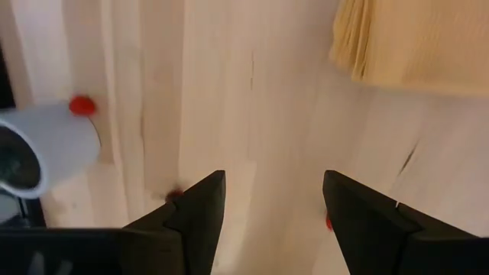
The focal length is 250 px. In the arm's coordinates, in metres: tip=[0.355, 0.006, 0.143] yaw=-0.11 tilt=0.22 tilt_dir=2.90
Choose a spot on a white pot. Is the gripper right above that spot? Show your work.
White pot: pixel (46, 145)
Spot straight below the gripper: (290, 113)
Error right in the picture ≈ -0.231 m
Error up in the picture ≈ -0.028 m
Picture right, in the arm's axes = (cos(yaw), sin(yaw)) = (cos(-0.11), sin(-0.11)) = (0.994, -0.110)
Picture up, in the arm's axes = (-sin(yaw), cos(yaw)) = (0.110, 0.994)
Move = error right × picture right + error up × picture up = -0.231 × (0.994, -0.110) + (-0.028) × (0.110, 0.994) = (-0.233, -0.002) m
New position = tip + move = (0.355, 0.006) + (-0.233, -0.002) = (0.122, 0.004) m
Length of the move = √((-0.233)² + (-0.002)²) = 0.233 m
Lined up (within 0.02 m)? 0.233 ≥ 0.02, so no
